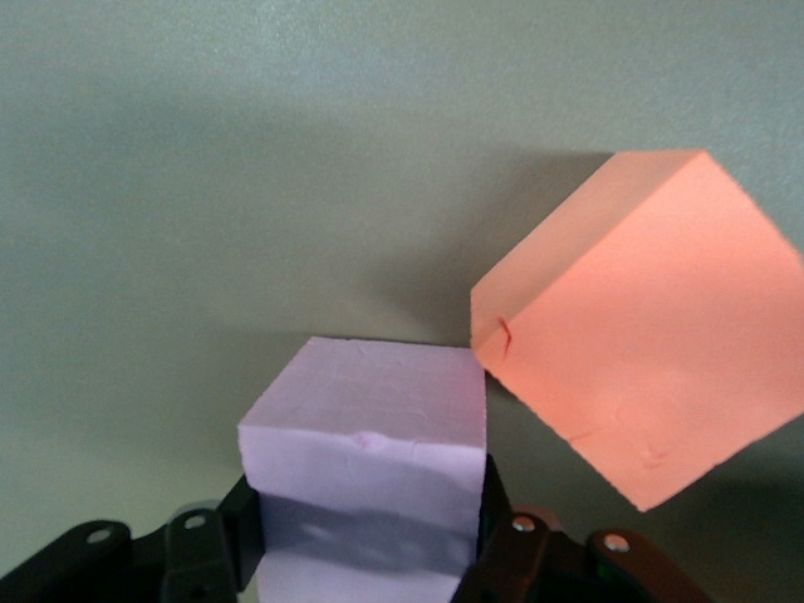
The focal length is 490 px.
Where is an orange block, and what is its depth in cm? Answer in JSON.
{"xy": [641, 319], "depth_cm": 10.2}
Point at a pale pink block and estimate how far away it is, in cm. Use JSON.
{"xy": [364, 439], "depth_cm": 11.8}
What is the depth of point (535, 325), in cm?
10.6
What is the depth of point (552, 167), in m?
0.151
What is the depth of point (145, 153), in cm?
16.8
